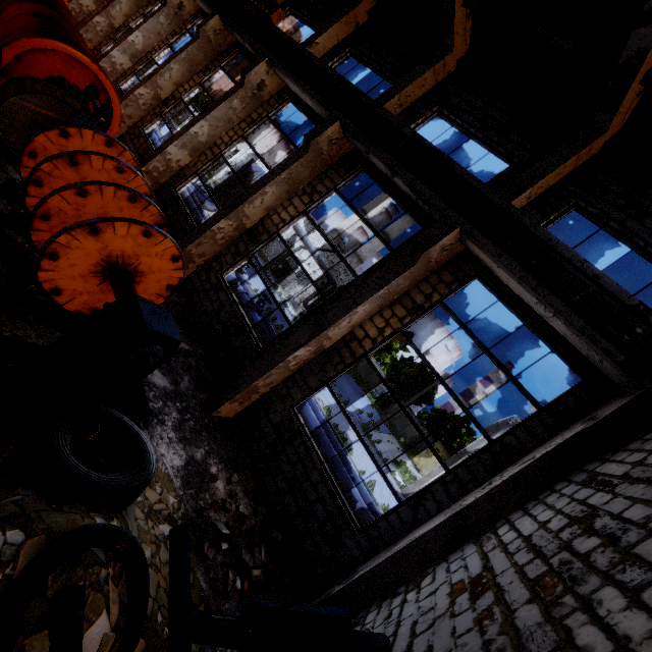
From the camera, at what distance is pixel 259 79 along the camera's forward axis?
35.6ft

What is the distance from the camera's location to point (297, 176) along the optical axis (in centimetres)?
918

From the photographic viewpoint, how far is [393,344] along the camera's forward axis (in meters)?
37.2

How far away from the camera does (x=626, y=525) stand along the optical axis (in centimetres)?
277

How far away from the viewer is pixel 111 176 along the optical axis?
222 inches

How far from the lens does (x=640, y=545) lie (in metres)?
2.42

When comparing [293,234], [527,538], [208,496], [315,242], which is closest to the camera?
[527,538]

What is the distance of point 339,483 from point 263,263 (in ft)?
102

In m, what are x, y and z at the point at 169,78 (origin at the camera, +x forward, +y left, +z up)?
(13.23, 6.34, 10.02)

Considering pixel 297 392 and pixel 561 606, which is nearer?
pixel 561 606

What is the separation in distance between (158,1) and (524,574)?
1037 inches

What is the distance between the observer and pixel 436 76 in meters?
9.05

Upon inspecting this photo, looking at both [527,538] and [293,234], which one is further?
[293,234]

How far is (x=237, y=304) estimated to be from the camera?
350 inches

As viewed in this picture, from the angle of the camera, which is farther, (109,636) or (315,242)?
(315,242)

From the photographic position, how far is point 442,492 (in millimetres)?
5949

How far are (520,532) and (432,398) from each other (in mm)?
48042

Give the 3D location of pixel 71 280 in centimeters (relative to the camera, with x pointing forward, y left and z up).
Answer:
(477, 372, 66)

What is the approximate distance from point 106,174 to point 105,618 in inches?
240

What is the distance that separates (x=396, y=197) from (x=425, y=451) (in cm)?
3673

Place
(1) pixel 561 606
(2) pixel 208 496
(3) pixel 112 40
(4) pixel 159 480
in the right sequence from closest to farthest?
(1) pixel 561 606 < (4) pixel 159 480 < (2) pixel 208 496 < (3) pixel 112 40

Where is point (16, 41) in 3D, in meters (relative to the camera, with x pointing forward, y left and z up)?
(7.02, 6.65, 6.13)

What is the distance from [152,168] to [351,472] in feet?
40.2
